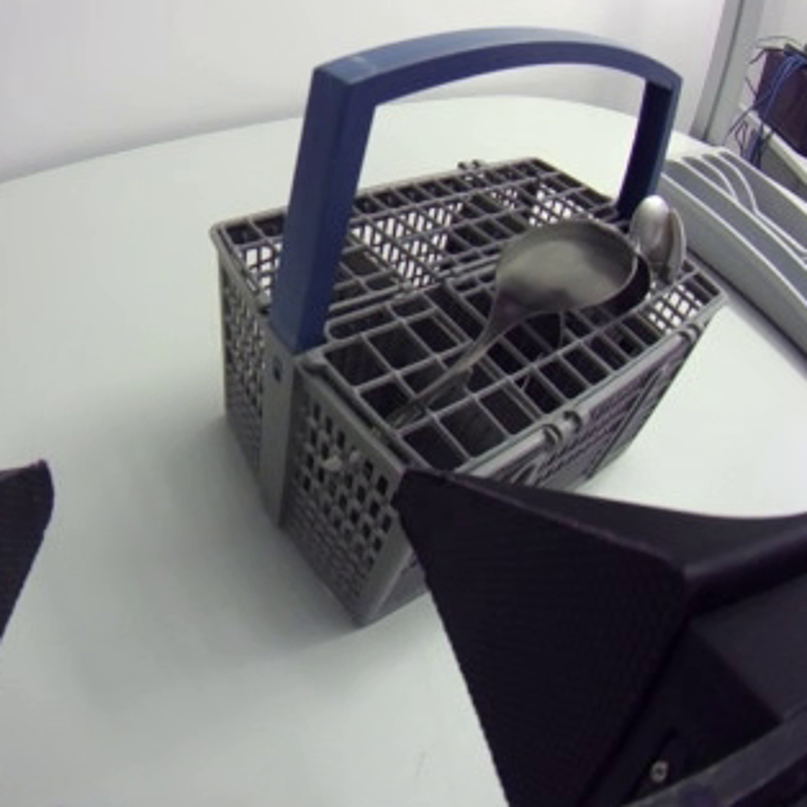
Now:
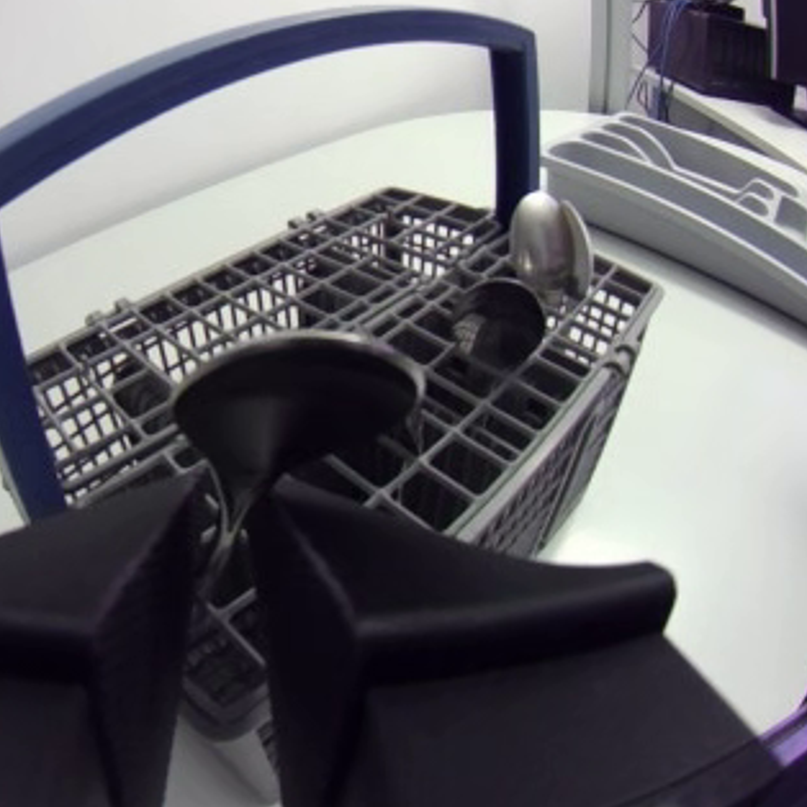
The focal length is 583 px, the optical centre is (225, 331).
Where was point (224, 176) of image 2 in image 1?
hidden
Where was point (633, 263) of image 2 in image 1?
[707, 275]
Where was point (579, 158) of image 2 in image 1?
[678, 177]
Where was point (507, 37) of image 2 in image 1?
[665, 77]
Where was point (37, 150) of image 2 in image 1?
[409, 77]
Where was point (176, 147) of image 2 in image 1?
hidden
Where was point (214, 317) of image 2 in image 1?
[403, 223]
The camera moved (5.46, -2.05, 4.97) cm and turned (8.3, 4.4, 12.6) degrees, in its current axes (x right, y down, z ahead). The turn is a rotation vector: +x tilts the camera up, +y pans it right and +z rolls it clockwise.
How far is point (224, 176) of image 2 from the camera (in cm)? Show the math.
Match in image 1: hidden, so can't triangulate
Depth ≈ 68.2 cm
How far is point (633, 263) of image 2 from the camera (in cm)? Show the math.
Match in image 1: (707, 275)
Lens distortion: too large to triangulate
Depth ≈ 40.2 cm
